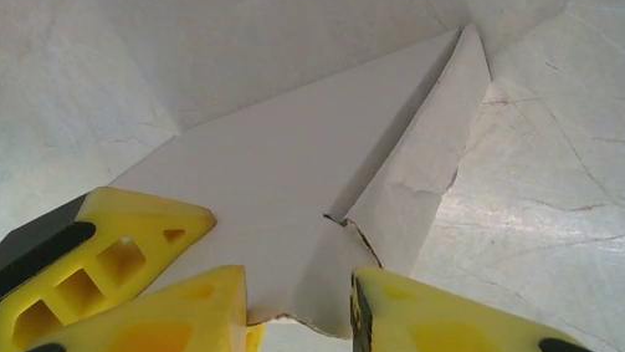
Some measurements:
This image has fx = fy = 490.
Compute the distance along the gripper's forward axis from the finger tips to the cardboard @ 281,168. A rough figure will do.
7 cm
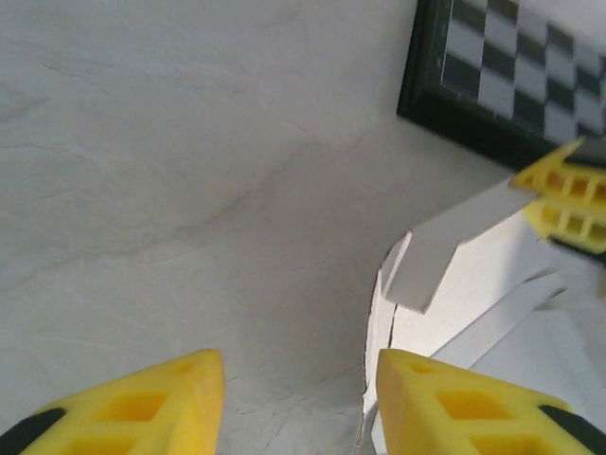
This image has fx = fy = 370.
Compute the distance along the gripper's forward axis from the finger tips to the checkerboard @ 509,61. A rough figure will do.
33 cm
